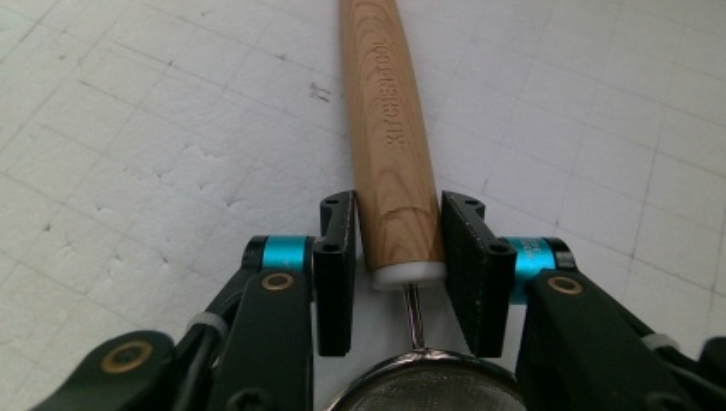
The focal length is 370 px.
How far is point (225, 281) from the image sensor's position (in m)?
0.11

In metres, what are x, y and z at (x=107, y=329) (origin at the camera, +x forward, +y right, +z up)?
(0.104, -0.073, -0.035)

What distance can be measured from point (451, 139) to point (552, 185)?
0.118 ft

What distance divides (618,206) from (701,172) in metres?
0.03

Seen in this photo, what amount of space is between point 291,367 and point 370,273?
42 mm

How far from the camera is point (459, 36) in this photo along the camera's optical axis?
14.0 cm

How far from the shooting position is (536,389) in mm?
66

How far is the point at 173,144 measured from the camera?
0.406 feet

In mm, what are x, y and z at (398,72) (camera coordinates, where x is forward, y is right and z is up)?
(116, 11, 42)

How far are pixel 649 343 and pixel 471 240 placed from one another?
3.2 centimetres

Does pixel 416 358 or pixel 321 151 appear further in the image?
pixel 321 151

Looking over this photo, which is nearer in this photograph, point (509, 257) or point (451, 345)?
point (509, 257)

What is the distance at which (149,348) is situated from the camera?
0.05m

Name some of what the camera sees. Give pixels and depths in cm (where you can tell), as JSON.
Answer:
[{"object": "handle", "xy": [392, 129], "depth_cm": 10.4}, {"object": "small mesh strainer", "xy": [428, 386]}]

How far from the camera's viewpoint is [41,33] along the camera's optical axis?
139 mm

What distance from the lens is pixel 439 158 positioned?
4.85 inches

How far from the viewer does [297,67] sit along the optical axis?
13.4 cm

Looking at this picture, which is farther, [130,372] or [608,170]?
[608,170]
